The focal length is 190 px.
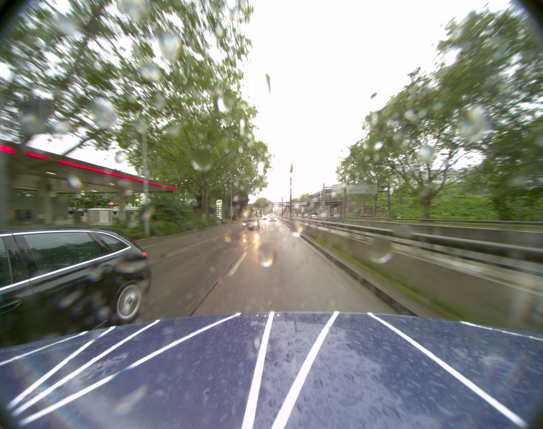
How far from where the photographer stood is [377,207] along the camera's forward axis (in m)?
45.0

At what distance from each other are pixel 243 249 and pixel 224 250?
92cm

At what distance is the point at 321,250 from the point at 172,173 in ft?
119

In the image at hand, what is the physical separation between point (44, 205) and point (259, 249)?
66.0 ft

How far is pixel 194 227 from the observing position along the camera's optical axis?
64.4 ft

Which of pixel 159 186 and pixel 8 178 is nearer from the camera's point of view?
pixel 8 178

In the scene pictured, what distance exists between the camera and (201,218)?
25412mm

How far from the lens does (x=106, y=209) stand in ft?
133

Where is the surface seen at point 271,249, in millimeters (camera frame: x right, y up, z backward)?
(-67, -1596, -9248)

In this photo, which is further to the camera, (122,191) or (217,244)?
(122,191)

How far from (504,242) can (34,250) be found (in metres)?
14.2

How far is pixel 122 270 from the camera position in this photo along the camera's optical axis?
2824mm

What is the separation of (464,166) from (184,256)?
4195 cm

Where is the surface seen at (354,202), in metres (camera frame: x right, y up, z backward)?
(27.42, 4.78, -63.42)

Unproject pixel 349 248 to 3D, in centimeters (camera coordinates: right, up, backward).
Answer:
(238, -99, -590)

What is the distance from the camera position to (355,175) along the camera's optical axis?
40331mm

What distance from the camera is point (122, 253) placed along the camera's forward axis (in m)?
3.06

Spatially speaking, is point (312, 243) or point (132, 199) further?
point (132, 199)

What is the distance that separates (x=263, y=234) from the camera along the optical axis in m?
16.8

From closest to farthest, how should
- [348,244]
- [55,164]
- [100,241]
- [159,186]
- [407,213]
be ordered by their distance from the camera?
[100,241] < [348,244] < [55,164] < [159,186] < [407,213]

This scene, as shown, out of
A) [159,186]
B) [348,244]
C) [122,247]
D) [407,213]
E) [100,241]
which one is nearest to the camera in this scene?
[100,241]

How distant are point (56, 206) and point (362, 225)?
31.2m

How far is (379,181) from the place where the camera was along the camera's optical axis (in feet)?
131
